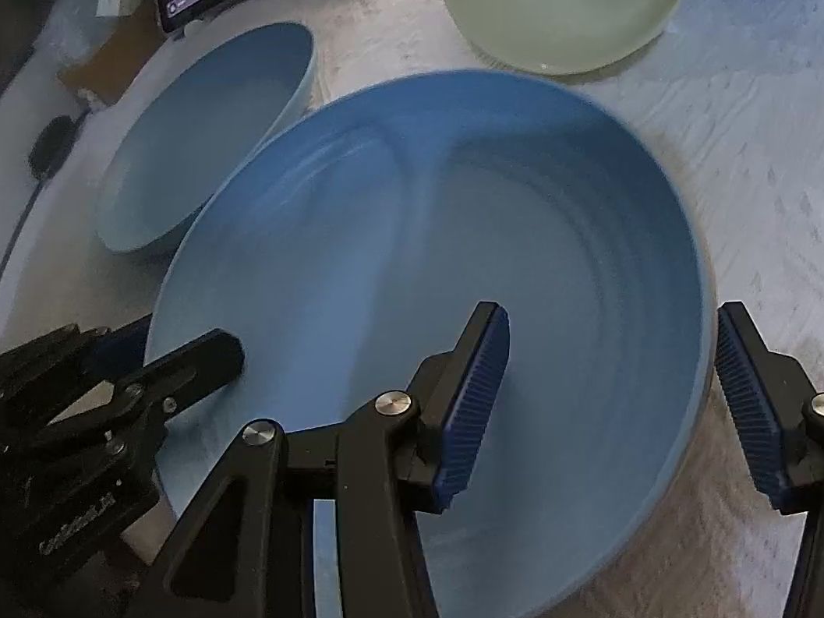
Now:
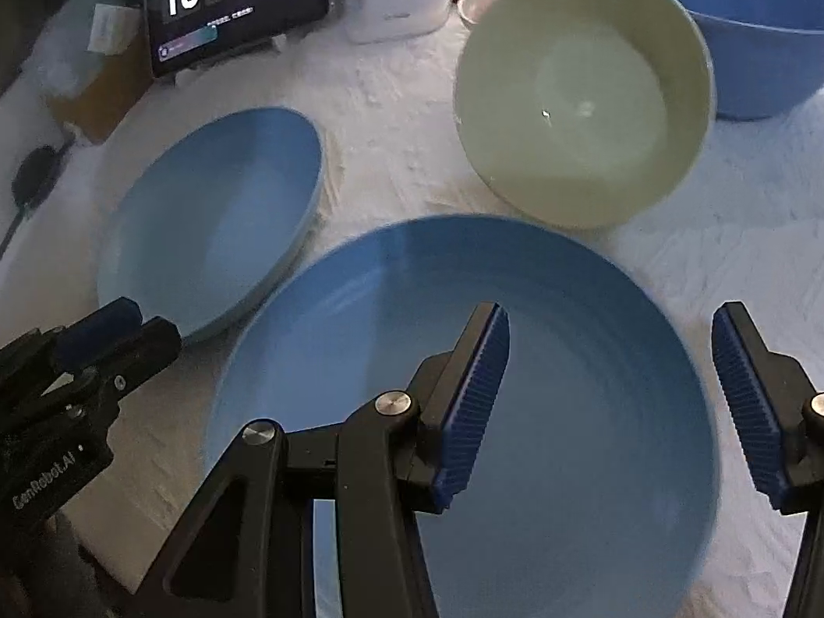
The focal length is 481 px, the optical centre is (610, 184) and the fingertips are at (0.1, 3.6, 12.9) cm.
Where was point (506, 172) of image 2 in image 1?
[495, 35]
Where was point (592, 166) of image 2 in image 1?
[587, 26]
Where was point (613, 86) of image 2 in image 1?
out of view
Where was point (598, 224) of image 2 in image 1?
[593, 68]
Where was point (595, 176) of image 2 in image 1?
[588, 31]
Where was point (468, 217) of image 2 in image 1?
[453, 73]
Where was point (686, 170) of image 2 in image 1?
[677, 0]
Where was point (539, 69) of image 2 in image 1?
out of view
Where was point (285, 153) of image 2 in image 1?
[282, 63]
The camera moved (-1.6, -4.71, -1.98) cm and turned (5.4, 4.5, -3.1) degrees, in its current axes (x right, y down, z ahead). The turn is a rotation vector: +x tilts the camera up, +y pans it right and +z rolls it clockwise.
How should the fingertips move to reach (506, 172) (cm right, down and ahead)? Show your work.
In image 1: (495, 35)
Lens distortion: too large to triangulate
Depth by eye ≈ 22.6 cm
Right of the camera = (x - centre x) × depth / focal length = (506 - 610) × 22.6 / 481 = -4.9 cm
Down from the camera = (y - centre y) × depth / focal length = (172 - 184) × 22.6 / 481 = -0.6 cm
Offset = (right, down, depth) - fingertips = (-4.9, -0.6, 22.6) - (0.1, 3.6, 12.9) = (-5.0, -4.2, 9.7) cm
Would the fingertips close on that exact spot? no
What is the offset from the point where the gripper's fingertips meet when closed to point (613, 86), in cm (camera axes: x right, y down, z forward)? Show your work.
In image 1: out of view, so can't triangulate
Depth by eye ≈ 25.5 cm
Right of the camera = (x - centre x) × depth / focal length = (613 - 610) × 25.5 / 481 = 0.2 cm
Down from the camera = (y - centre y) × depth / focal length = (86 - 184) × 25.5 / 481 = -5.2 cm
Offset = (right, down, depth) - fingertips = (0.2, -5.2, 25.5) - (0.1, 3.6, 12.9) = (0.1, -8.8, 12.6) cm
Would the fingertips close on that exact spot? no
